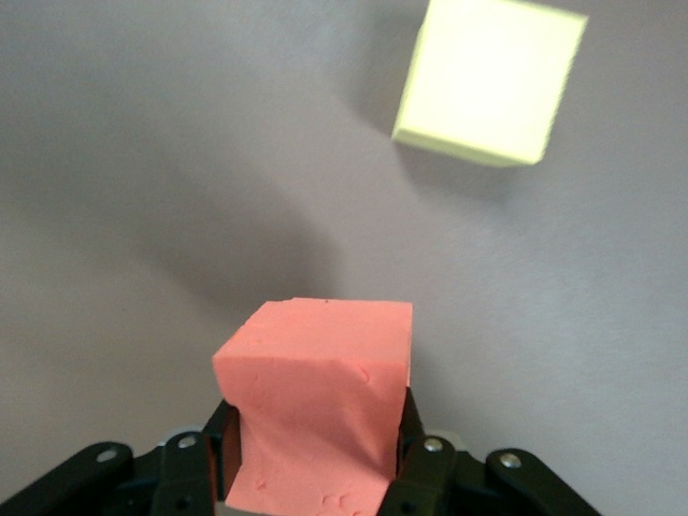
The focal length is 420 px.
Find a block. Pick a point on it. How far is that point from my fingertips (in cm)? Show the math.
Where the fingertips would meet: pixel (321, 420), depth ≈ 16.4 cm
Block: pixel (490, 63), depth ≈ 17.5 cm
Forward = object depth - fingertip depth = 17.5 - 16.4 = 1.1 cm
Right of the fingertips ≈ 7.1 cm
Down from the fingertips ≈ -14.6 cm
Straight-line distance = sqrt(forward^2 + right^2 + down^2) = sqrt(1.1^2 + 7.1^2 + (-14.6)^2) = 16.3 cm
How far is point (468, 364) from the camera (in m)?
0.27
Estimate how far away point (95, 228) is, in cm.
25.6
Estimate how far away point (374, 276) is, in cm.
25.6
